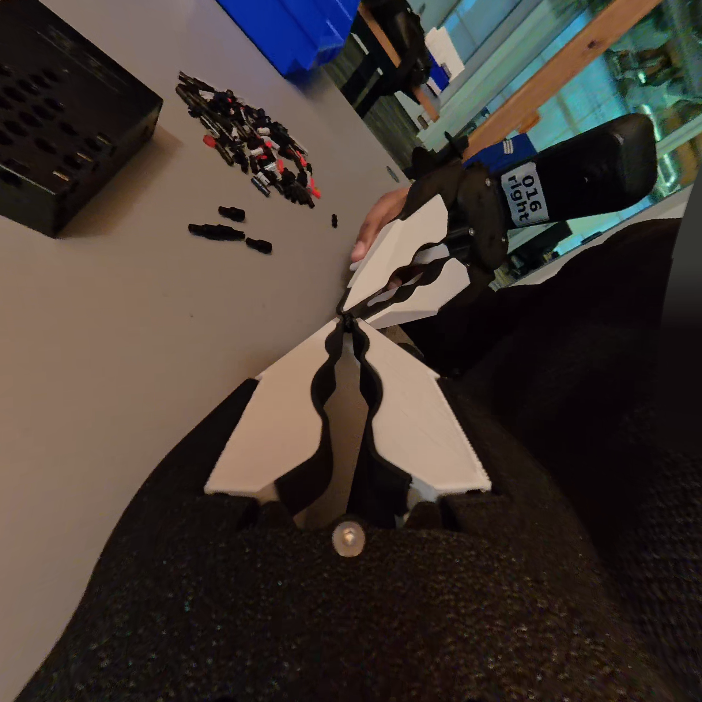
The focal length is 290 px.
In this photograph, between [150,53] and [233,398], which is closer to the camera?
[233,398]

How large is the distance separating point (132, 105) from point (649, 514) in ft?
1.042

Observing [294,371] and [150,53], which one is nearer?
[294,371]

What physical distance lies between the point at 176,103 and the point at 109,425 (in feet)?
0.755

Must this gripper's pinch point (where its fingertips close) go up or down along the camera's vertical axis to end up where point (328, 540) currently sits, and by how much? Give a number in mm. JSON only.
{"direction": "down", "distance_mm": 48}

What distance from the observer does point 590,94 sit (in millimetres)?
4250

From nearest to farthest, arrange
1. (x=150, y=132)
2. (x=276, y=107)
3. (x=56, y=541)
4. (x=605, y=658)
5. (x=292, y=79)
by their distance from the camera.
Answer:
(x=605, y=658), (x=56, y=541), (x=150, y=132), (x=276, y=107), (x=292, y=79)

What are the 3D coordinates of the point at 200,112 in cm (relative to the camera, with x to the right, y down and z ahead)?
(-11.1, -17.6, 21.8)

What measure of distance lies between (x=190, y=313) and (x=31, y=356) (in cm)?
5.9

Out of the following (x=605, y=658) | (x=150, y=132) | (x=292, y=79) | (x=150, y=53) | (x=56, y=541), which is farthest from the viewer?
(x=292, y=79)

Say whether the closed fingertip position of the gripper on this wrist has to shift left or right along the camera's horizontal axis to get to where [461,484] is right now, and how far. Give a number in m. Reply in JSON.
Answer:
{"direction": "right", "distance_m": 0.024}

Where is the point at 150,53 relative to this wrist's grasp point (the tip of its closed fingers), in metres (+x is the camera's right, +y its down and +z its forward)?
(-0.146, -0.201, 0.061)

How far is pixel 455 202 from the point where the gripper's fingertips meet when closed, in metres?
0.120

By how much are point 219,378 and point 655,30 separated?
5.790m

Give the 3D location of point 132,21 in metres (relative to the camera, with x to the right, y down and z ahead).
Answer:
(-0.160, -0.242, 0.216)

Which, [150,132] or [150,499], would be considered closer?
[150,499]

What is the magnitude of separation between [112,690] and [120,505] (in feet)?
0.264

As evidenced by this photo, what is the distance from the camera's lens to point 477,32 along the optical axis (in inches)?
182.20

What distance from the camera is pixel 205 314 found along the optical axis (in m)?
0.154

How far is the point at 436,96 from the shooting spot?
72.32 inches

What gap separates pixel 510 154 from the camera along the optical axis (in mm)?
2022

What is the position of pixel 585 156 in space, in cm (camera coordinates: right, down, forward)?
(12.8, -10.6, 16.1)

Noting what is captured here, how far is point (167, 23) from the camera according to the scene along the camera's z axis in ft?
0.806

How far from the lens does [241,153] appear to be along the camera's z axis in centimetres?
22.5

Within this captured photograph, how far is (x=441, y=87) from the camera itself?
190.8 cm

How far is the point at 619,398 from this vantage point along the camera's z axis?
0.586 feet

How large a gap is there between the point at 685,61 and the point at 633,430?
475.7cm
